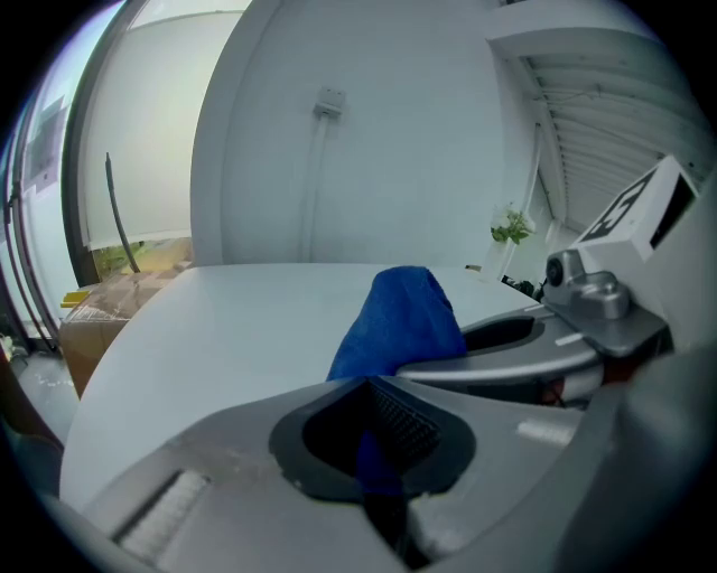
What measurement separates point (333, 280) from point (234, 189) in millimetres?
387

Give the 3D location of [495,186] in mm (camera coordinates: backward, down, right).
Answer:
(-840, -684, 872)

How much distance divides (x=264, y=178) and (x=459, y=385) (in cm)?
58.3

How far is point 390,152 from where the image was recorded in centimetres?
50.8

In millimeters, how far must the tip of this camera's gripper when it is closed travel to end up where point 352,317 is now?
161

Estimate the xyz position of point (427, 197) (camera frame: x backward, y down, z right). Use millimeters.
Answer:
(-663, -407, 281)

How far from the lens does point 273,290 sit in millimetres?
297

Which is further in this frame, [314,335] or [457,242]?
[457,242]

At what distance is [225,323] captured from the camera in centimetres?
19.2

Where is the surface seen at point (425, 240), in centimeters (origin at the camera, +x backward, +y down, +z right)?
(-76.9, -24.0, 29.8)

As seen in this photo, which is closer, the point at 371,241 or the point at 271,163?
the point at 271,163

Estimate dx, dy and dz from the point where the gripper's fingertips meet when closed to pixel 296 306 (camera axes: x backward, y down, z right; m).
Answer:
(-0.157, -0.026, -0.118)

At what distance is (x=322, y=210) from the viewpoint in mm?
513

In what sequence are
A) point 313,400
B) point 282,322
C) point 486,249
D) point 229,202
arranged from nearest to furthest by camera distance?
point 313,400 < point 282,322 < point 229,202 < point 486,249

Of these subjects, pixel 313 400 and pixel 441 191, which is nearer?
pixel 313 400

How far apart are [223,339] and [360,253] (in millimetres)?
547

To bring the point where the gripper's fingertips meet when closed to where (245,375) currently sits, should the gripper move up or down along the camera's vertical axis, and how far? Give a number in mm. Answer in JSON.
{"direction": "down", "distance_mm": 33}

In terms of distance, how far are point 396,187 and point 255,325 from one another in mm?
642

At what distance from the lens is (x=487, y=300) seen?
43.0 cm

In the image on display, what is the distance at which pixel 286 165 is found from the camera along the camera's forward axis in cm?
39.8

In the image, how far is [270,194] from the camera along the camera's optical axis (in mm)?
417

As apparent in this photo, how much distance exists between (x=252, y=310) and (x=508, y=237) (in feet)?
2.486

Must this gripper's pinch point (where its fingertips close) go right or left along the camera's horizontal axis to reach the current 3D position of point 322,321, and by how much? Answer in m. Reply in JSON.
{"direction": "left", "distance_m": 0.069}

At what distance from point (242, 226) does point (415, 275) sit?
53.0 cm

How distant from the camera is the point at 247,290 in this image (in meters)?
0.276

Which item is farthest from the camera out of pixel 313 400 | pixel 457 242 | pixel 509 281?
pixel 509 281

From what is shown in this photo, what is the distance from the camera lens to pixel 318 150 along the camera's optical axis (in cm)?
41.7
